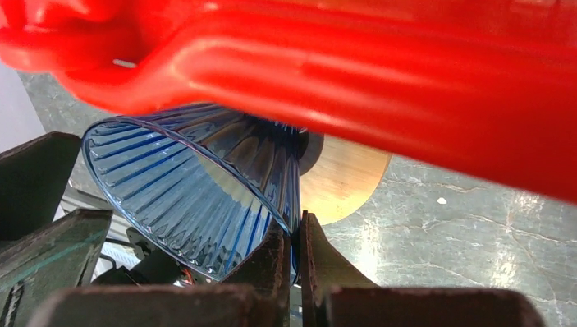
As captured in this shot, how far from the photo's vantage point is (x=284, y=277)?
0.081 m

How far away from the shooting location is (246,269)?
8.7 cm

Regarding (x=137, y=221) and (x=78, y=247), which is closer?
(x=78, y=247)

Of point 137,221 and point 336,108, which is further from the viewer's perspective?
point 137,221

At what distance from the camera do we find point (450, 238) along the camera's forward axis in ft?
1.033

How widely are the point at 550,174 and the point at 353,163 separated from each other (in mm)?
127

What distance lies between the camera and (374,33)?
0.113ft

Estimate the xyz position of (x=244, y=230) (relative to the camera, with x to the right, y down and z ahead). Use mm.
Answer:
(-21, 33, 173)

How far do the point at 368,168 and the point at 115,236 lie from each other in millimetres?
626

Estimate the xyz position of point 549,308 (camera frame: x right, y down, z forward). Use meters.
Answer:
(0.231, 0.128, 0.296)

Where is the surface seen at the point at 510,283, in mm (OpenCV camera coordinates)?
(200, 107, 304)

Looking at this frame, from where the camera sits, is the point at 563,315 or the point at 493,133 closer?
the point at 493,133

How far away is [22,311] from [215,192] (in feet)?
0.288

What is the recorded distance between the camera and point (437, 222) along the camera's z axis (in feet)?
1.030

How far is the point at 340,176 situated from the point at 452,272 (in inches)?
9.23

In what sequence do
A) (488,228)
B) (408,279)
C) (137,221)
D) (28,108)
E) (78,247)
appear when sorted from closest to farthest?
(78,247)
(137,221)
(488,228)
(408,279)
(28,108)

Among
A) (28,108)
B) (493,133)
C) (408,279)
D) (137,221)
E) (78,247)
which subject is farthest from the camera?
(28,108)

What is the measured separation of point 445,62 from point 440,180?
0.949ft

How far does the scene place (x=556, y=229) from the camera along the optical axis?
0.264 meters

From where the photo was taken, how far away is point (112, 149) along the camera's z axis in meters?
0.147

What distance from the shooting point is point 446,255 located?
32.5 cm

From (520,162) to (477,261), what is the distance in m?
0.331

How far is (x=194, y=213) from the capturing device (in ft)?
0.568
